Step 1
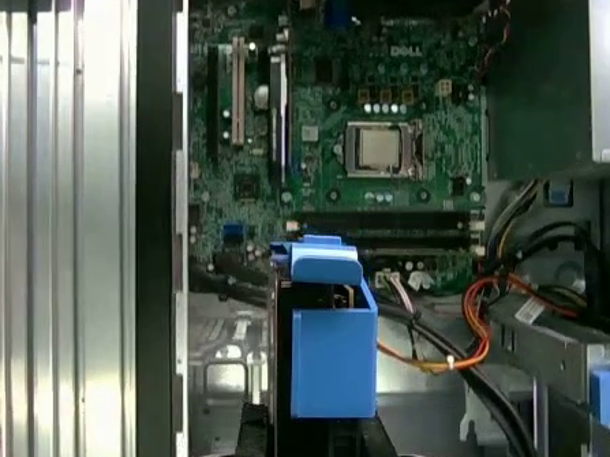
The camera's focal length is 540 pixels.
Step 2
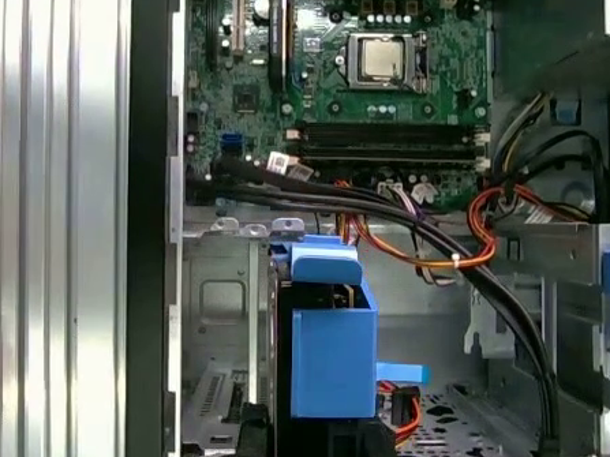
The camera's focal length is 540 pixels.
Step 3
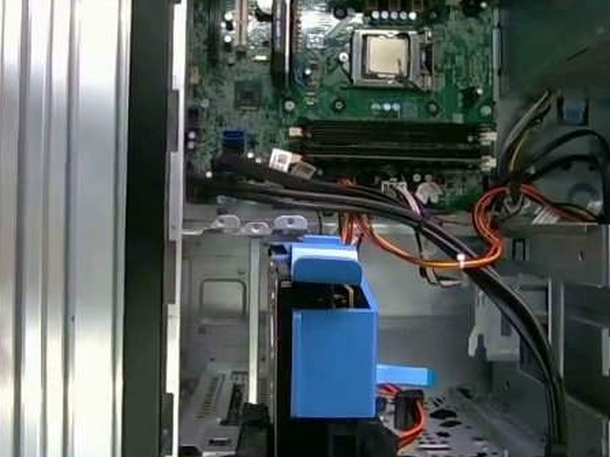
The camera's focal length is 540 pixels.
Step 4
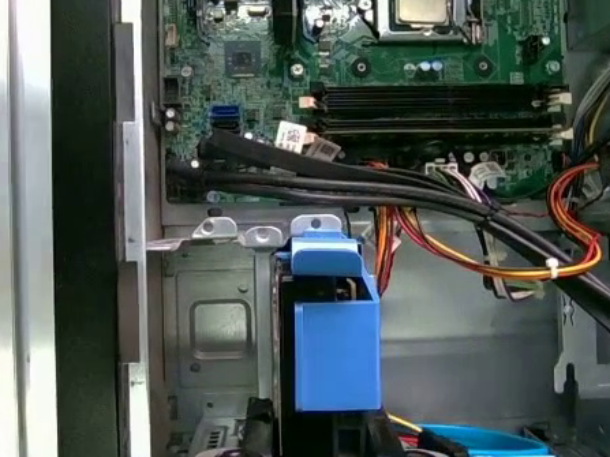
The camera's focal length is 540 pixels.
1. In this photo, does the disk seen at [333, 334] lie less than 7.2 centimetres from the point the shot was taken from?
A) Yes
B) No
B
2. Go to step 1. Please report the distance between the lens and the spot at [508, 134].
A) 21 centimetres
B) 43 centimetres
B
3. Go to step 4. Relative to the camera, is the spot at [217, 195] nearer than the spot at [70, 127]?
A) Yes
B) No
B
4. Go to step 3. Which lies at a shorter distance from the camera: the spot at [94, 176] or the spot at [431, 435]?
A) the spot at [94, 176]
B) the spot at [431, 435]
B
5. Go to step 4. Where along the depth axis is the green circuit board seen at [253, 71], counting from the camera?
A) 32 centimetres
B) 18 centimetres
A
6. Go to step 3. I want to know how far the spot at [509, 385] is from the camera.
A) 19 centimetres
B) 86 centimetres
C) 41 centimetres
C
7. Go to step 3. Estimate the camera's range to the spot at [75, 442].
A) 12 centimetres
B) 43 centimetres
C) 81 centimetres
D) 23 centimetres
B
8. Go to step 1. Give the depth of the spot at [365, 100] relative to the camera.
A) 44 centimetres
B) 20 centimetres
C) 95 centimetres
A
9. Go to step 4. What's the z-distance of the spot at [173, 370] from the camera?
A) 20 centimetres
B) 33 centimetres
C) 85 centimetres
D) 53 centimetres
B
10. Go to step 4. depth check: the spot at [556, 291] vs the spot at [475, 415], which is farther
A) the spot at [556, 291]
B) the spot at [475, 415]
B
